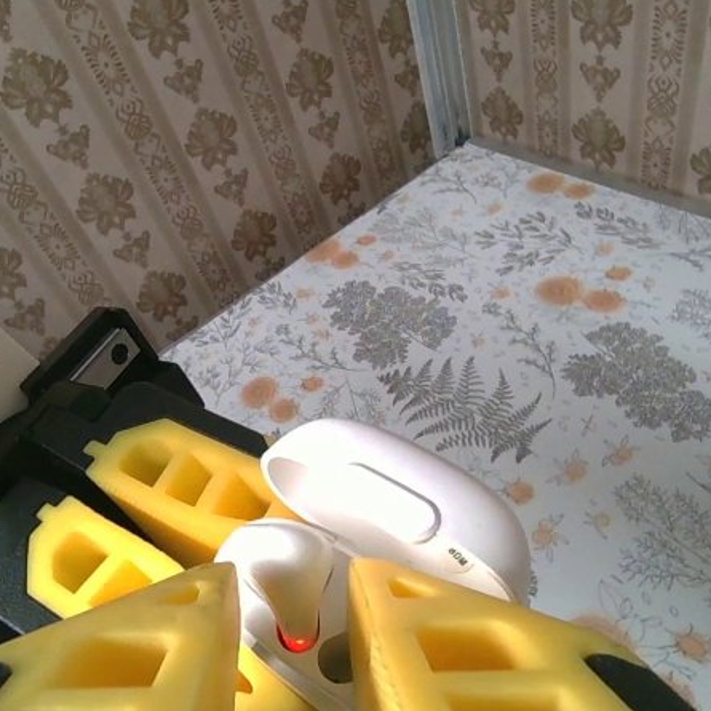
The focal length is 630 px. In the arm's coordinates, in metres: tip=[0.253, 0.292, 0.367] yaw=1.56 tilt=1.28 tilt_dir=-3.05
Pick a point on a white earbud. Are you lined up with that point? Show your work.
White earbud: pixel (291, 583)
Spot straight below the gripper: (295, 590)
Offset right in the picture ≈ 0.000 m
Offset up in the picture ≈ 0.000 m
Picture right, in the arm's axes = (cos(yaw), sin(yaw)) = (cos(1.56), sin(1.56)) = (0.011, 1.000)
Picture up, in the arm's axes = (-sin(yaw), cos(yaw)) = (-1.000, 0.011)
Move = offset right × picture right + offset up × picture up = 0.000 × (0.011, 1.000) + 0.000 × (-1.000, 0.011) = (0.000, 0.000) m
Goal = tip + move = (0.253, 0.292) + (0.000, 0.000) = (0.253, 0.292) m
Distance to move = √(0.000² + 0.000²) = 0.000 m
Lined up (within 0.02 m)? 0.000 < 0.02, so yes
